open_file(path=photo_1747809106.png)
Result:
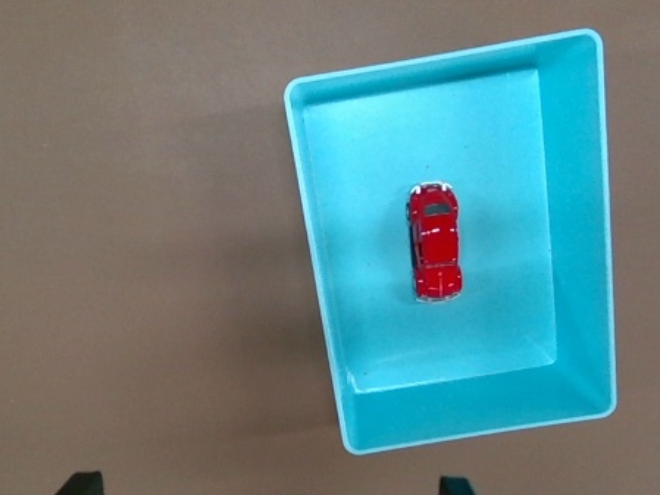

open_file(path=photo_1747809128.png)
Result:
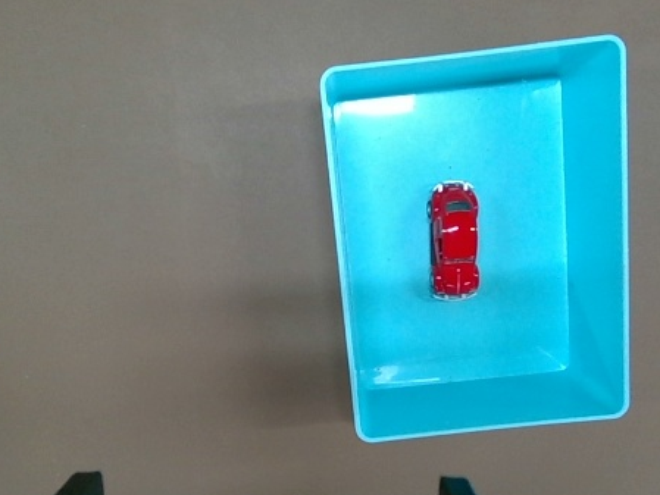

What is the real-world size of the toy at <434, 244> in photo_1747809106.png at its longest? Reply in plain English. close to 4.4 in
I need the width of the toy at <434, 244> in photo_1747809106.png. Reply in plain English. Around 1.7 in, I'd say.
